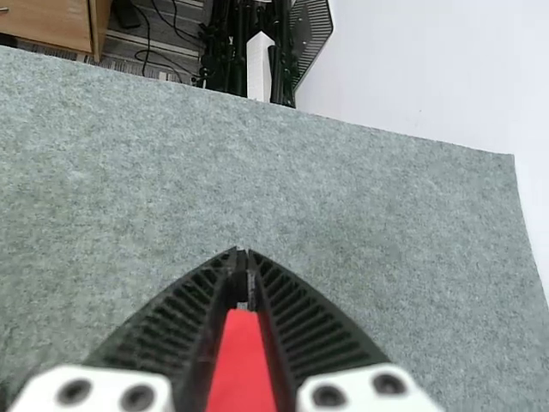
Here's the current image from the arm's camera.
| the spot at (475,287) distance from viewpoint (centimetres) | 37.5 |
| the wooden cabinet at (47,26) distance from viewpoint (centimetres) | 98.7 |
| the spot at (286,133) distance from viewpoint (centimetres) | 38.2 |
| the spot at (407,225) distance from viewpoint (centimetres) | 37.9 |
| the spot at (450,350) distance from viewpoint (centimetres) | 34.4 |
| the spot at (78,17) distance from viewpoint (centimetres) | 97.1 |
